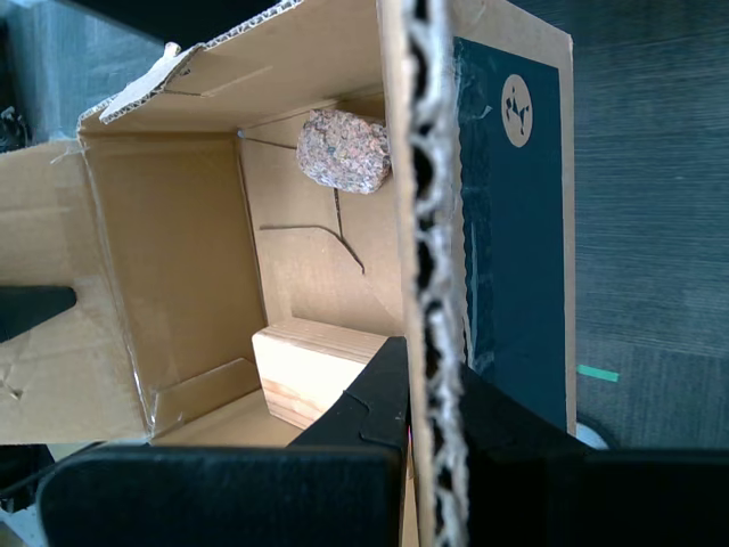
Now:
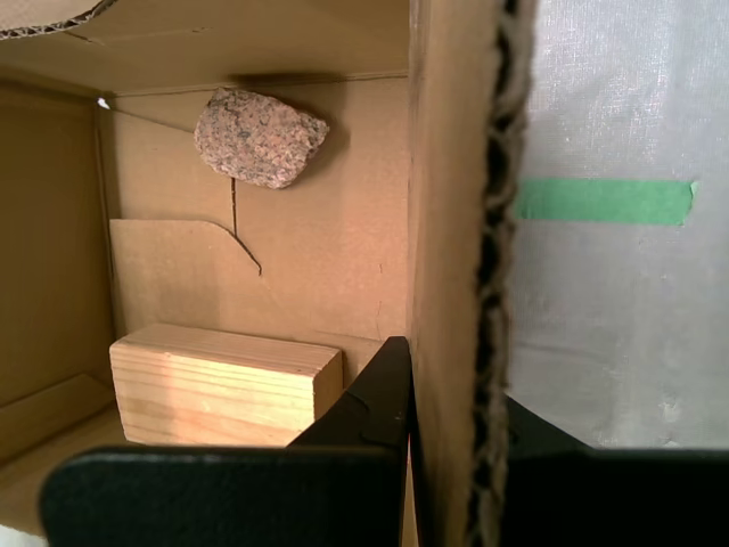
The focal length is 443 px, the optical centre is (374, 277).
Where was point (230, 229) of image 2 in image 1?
[337, 233]
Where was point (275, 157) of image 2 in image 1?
[358, 167]
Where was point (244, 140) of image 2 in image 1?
[331, 155]
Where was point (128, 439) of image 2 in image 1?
[271, 413]
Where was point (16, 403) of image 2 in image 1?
[194, 378]
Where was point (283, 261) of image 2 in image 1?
[380, 261]
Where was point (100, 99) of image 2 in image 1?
[239, 131]
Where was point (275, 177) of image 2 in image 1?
[363, 184]
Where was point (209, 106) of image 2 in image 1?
[304, 128]
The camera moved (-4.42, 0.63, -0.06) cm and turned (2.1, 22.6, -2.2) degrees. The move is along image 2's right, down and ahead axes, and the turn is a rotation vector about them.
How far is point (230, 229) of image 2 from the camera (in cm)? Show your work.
Match in image 1: (337, 233)
Lens distortion: small
Without the rotation = (337, 233) rotated by (-2.1, -22.6, 2.2) degrees = (147, 240)
Parallax in x = 147 - 230 = -83 px
Pixels from centre = 147 - 374 = -227 px
Depth = (focal length * move right - pixels from centre * move ahead) / parallax = (443 * (-4.42) - (-227) * (-0.06)) / (-83) = (-1958.06 - 13.62) / (-83) = -1971.68 / (-83) = 23.8 cm
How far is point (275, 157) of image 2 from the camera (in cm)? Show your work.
Match in image 1: (358, 167)
Lens distortion: small
Without the rotation = (358, 167) rotated by (-2.1, -22.6, 2.2) degrees = (176, 170)
Parallax in x = 176 - 275 = -99 px
Pixels from centre = 176 - 374 = -198 px
Depth = (focal length * move right - pixels from centre * move ahead) / parallax = (443 * (-4.42) - (-198) * (-0.06)) / (-99) = (-1958.06 - 11.88) / (-99) = -1969.94 / (-99) = 19.9 cm
